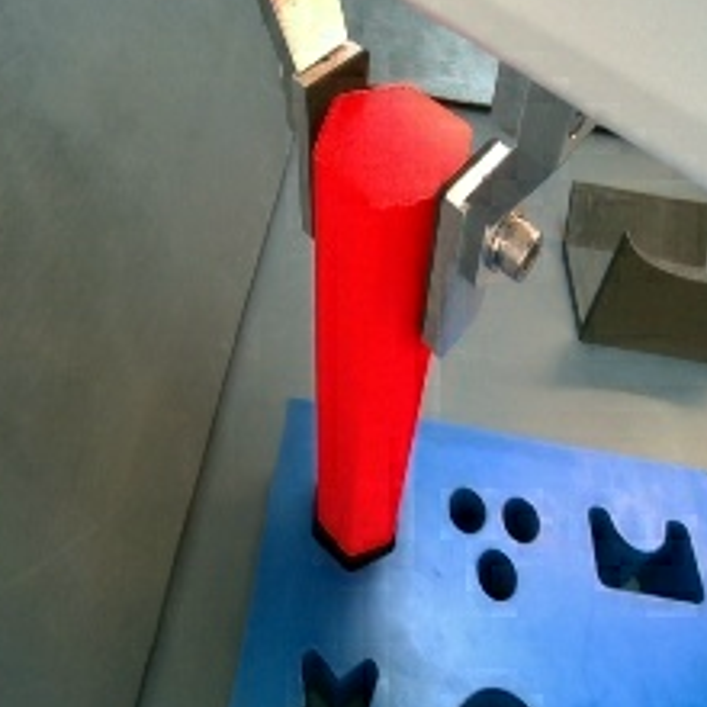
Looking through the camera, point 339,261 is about 134 mm away.
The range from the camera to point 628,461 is 262 mm.
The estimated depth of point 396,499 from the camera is 207 mm.
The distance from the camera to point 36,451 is 215 mm.
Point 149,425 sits 270 mm from the camera.
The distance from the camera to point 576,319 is 381 mm.
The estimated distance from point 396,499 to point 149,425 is 143 mm.
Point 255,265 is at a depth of 387 mm.
